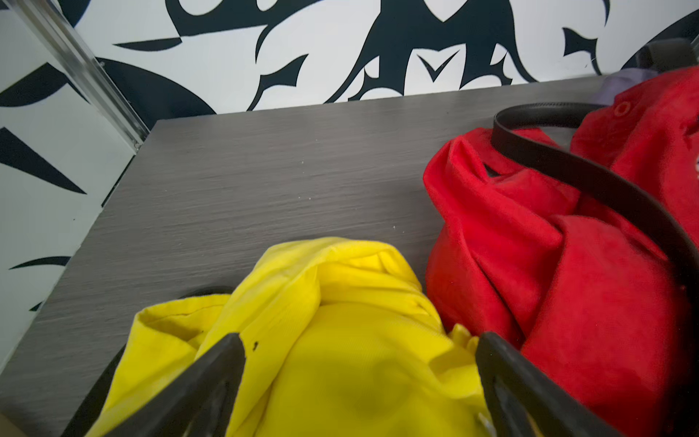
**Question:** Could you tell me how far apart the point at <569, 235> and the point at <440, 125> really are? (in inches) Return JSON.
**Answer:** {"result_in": 13}

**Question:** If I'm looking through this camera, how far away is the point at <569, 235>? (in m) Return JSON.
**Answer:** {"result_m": 0.14}

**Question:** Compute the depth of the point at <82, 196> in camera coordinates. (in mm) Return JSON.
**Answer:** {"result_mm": 373}

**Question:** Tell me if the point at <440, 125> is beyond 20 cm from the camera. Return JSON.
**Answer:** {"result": true}

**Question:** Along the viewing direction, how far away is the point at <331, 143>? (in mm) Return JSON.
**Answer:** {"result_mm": 411}

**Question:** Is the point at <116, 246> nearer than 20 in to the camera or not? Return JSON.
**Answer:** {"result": true}

